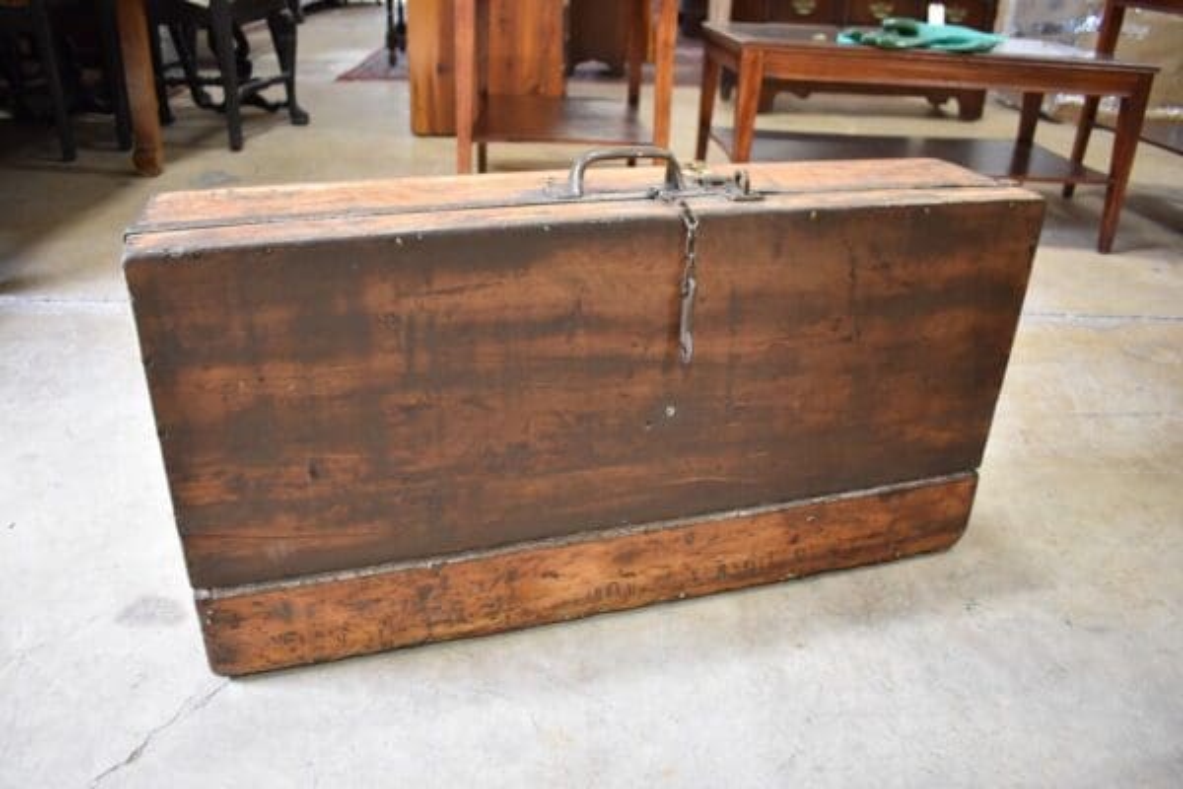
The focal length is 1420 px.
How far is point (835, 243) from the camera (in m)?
1.453
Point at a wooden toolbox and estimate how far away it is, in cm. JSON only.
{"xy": [566, 387], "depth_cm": 143.4}
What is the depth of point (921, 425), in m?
1.604
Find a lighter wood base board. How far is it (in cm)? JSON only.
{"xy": [576, 578], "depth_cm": 153.2}
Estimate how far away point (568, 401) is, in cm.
144.1
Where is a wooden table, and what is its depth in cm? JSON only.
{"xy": [929, 73], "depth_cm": 259.1}
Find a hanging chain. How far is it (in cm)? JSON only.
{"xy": [689, 285], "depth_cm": 141.3}
